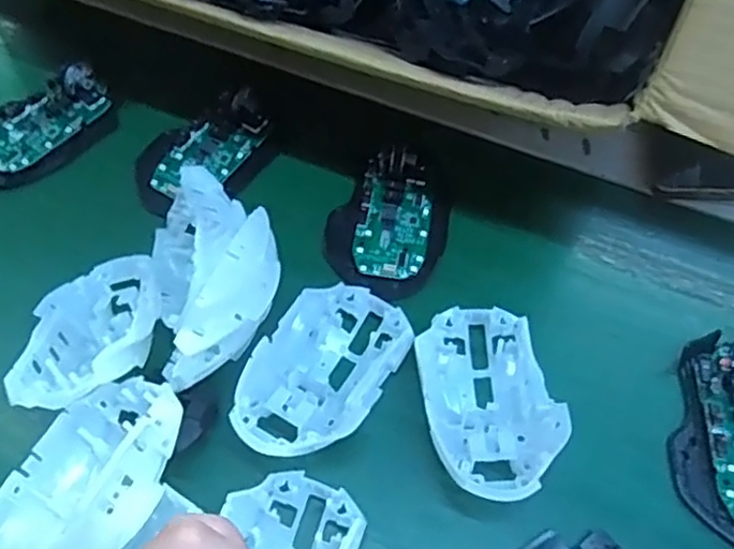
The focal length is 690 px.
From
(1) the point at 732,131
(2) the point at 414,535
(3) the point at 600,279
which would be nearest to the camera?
(1) the point at 732,131

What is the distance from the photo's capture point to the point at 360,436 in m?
0.375

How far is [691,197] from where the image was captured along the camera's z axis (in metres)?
0.458

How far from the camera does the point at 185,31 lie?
531mm

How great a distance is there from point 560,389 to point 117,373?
0.246 m

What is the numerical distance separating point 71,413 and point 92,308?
0.069 m

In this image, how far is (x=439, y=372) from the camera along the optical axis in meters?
0.388

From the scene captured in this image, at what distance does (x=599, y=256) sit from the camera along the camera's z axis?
447mm

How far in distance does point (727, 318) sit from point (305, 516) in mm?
276

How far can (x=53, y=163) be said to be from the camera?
47.4cm

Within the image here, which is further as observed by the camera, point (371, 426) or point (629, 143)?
point (629, 143)

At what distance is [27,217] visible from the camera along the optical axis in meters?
0.459

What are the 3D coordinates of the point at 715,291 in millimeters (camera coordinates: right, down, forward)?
(216, 10, 430)

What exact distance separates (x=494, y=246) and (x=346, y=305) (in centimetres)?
10.7

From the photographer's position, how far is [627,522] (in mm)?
356

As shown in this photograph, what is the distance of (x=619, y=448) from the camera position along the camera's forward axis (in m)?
0.383

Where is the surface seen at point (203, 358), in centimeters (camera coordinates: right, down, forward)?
(-8.2, 4.2, 34.9)

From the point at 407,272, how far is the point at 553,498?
152 mm

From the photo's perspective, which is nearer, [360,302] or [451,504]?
[451,504]

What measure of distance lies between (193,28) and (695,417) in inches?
17.19

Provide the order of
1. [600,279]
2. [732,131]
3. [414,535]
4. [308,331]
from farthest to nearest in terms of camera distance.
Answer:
[600,279] → [308,331] → [414,535] → [732,131]

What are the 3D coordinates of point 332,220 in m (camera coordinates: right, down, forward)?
(-0.023, -0.035, 0.449)

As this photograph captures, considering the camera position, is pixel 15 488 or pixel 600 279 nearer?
pixel 15 488
